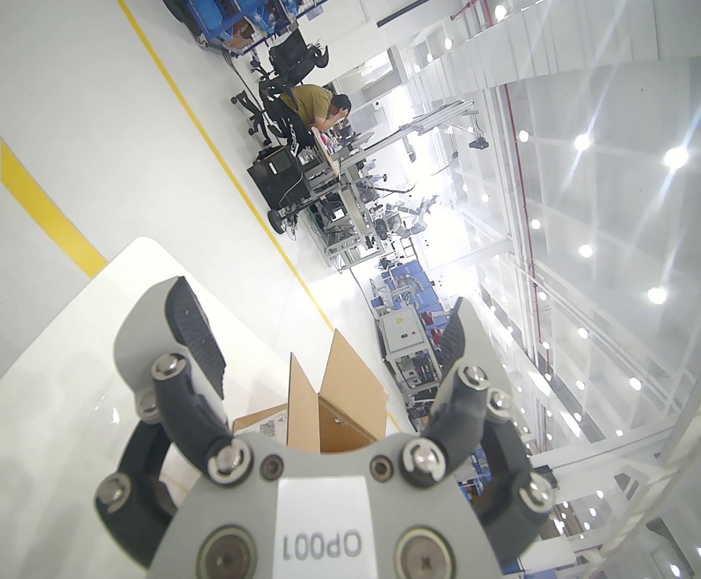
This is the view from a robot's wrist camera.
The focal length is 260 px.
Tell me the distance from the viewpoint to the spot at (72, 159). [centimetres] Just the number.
94.5
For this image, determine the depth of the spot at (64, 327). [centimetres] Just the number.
27.1
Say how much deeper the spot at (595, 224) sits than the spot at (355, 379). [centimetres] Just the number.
295.8
